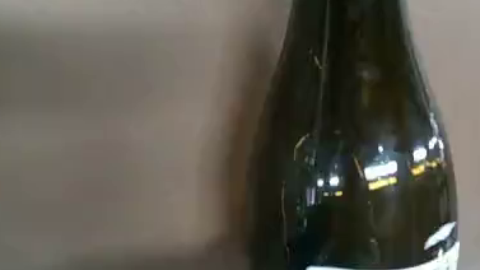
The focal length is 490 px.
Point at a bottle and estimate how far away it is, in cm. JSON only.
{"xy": [353, 227], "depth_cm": 16.0}
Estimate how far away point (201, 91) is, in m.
0.199
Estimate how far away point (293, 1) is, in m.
0.167
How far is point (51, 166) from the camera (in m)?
0.177
